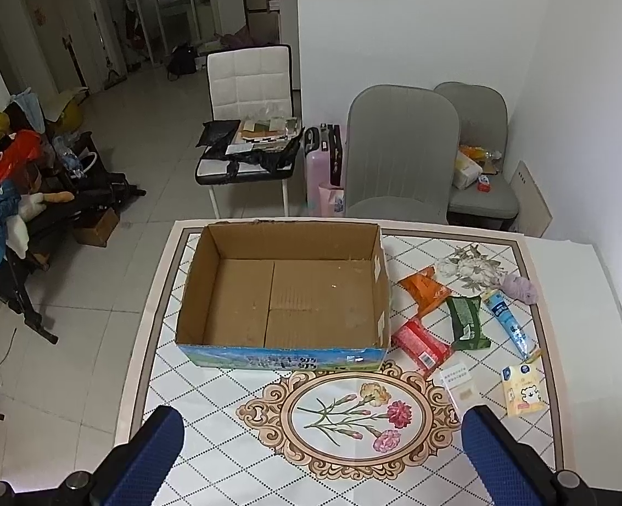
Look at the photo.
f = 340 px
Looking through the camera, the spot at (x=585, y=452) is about 378 mm away.
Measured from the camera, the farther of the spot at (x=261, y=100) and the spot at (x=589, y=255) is the spot at (x=261, y=100).
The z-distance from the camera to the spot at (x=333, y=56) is 1117 mm.
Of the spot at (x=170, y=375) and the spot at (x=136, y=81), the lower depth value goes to the spot at (x=170, y=375).
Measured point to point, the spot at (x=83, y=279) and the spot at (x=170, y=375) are 1422 mm apart.
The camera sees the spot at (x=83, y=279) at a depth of 1518 mm.
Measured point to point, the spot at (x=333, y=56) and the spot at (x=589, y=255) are 1078 mm apart.
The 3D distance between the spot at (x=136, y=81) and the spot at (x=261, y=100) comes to 2954 mm.
